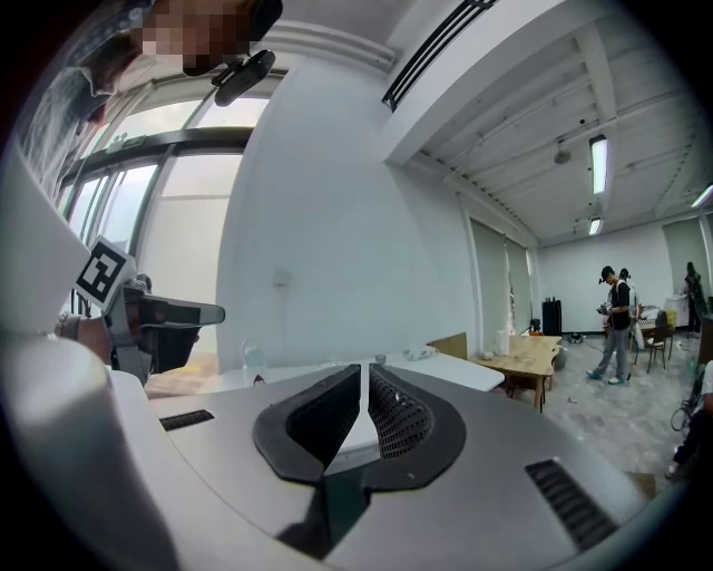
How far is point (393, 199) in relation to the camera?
1.353 m

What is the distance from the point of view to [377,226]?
124.1cm

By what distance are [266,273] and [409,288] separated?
1010 mm

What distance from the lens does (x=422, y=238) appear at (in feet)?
4.698

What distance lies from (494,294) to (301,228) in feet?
9.194

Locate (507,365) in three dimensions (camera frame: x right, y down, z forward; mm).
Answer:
(1225, 689, 1073)

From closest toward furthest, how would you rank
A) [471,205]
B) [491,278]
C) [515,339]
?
1. [515,339]
2. [471,205]
3. [491,278]

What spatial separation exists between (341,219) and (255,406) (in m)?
1.195

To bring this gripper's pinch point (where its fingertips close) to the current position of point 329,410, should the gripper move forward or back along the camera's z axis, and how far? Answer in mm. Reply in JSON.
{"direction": "back", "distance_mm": 38}

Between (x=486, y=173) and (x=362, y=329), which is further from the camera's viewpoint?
(x=486, y=173)

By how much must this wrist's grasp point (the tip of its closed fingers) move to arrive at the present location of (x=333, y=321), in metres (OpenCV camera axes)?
(-0.171, 0.184, 0.916)

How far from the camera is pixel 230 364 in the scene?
729 mm

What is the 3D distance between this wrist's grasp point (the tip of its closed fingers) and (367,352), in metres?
1.055

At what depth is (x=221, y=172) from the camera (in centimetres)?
105.5

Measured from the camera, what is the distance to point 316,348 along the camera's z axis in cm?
95.7

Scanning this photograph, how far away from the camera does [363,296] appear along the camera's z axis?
112.5cm

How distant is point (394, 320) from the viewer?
1.200 metres

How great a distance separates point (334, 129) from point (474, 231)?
222.4 cm

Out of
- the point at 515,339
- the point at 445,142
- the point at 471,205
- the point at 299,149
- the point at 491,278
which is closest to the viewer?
the point at 299,149

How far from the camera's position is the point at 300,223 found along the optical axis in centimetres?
101.0

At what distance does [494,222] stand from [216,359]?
3.779m

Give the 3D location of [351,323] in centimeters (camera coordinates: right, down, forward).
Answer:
(-7.0, 26.0, 106.5)

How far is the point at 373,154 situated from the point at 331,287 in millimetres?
1294

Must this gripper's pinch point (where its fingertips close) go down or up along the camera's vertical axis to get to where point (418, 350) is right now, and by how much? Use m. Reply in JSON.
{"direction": "down", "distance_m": 0.303}

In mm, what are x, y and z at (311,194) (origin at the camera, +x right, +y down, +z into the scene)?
(-352, -617, 1057)

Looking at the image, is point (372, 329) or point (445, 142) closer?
point (372, 329)
